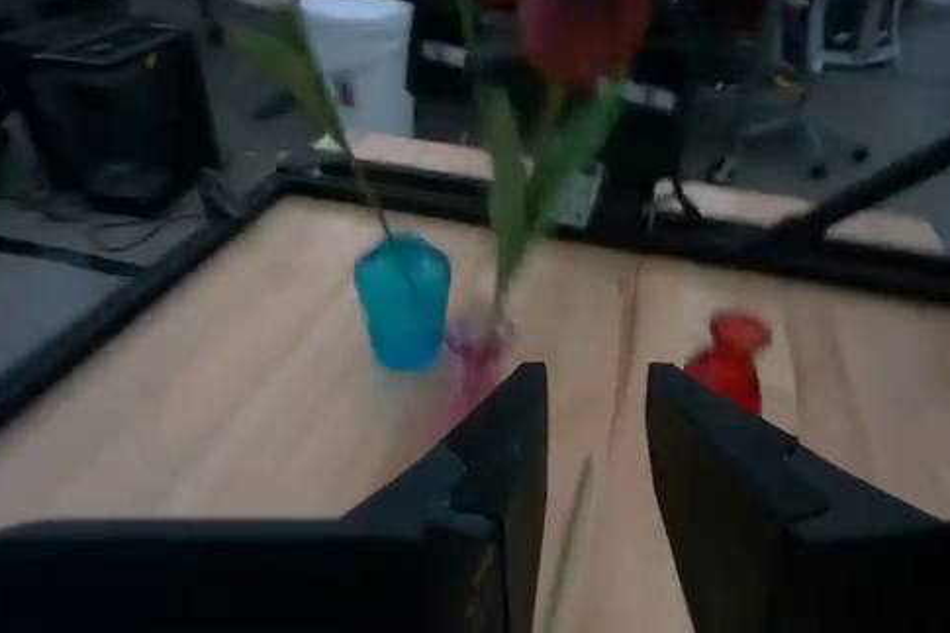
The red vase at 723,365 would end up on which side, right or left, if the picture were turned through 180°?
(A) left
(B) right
A

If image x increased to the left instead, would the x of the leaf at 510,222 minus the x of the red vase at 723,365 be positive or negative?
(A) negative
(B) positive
B

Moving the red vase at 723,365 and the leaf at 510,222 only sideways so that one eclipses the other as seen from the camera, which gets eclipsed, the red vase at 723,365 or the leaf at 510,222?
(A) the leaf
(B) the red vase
B

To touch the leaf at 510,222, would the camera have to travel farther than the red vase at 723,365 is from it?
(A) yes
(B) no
B

